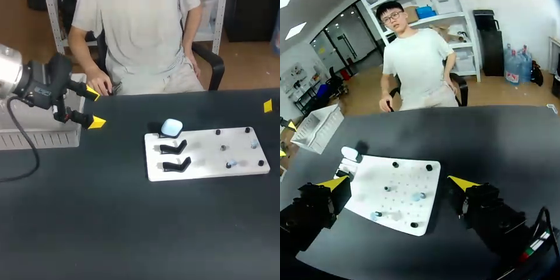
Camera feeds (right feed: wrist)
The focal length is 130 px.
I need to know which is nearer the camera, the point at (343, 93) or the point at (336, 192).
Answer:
the point at (336, 192)
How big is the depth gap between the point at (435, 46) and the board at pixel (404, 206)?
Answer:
0.45m
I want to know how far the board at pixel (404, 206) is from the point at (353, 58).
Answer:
5.03m
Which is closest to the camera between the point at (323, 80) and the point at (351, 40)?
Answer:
the point at (351, 40)
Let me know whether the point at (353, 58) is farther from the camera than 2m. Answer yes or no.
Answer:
yes
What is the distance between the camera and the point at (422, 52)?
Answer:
0.68m
